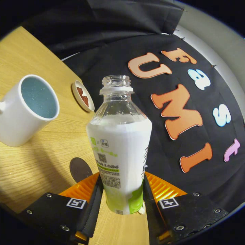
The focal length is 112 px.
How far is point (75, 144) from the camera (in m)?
0.27
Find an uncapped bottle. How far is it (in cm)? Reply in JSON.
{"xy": [119, 146], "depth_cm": 8.1}
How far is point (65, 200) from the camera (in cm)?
6.2
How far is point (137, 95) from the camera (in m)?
0.68
